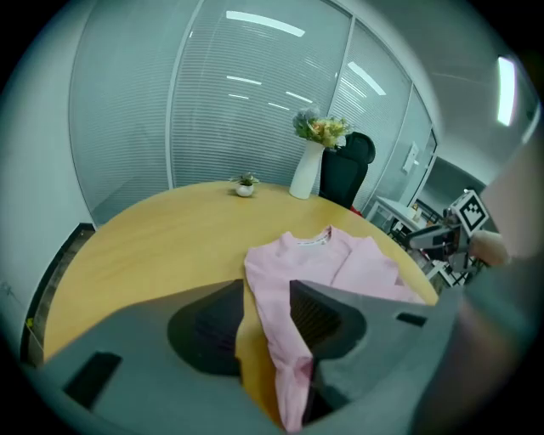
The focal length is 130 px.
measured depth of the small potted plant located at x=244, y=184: 0.399 metres
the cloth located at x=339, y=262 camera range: 0.255 metres
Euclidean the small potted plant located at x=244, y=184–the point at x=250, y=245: 0.221 metres
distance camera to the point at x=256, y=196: 0.449 metres
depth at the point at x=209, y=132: 0.685 metres
